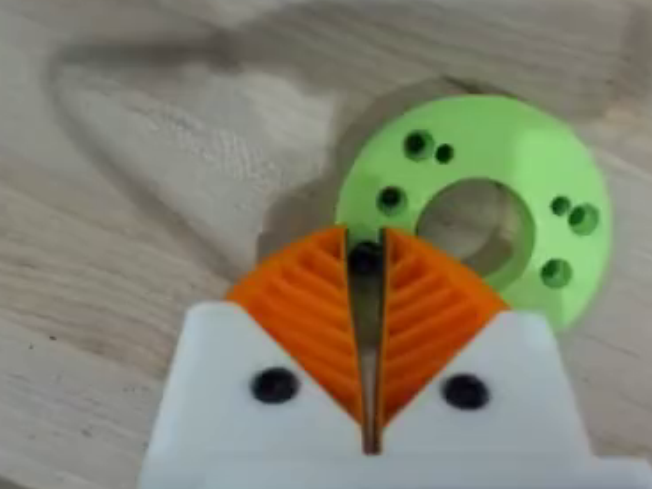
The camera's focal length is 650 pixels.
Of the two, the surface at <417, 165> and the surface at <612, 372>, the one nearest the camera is the surface at <417, 165>.
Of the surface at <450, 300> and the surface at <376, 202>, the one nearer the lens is the surface at <450, 300>.
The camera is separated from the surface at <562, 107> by 213 millimeters.
